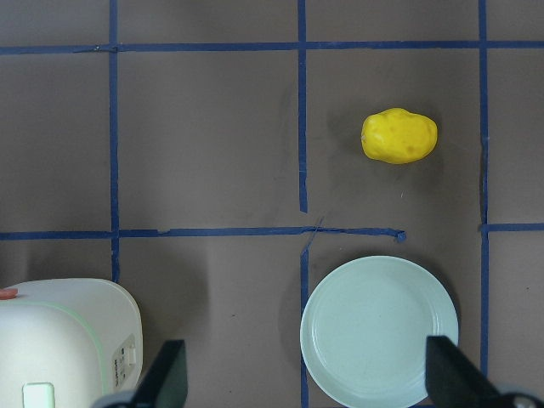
Question: Guess how far the cooker near x=68, y=340 is from the lens.
A: 34.1 centimetres B: 49.1 centimetres C: 23.7 centimetres D: 16.5 centimetres
Answer: A

Question: Estimate how far from the lens the point at x=199, y=94 is.
A: 29.6 centimetres B: 10.1 centimetres C: 17.3 centimetres D: 50.7 centimetres
Answer: D

Question: If I'm looking through this camera, how far away is the point at x=433, y=121?
A: 47.8 centimetres B: 91.8 centimetres
Answer: A

Question: Let me check the distance from the point at x=170, y=37 to the cooker near x=68, y=340.
A: 37.3 centimetres B: 17.9 centimetres
Answer: A

Question: Quick one: depth of the point at x=406, y=304?
A: 16.1 centimetres B: 28.7 centimetres C: 51.2 centimetres
Answer: C

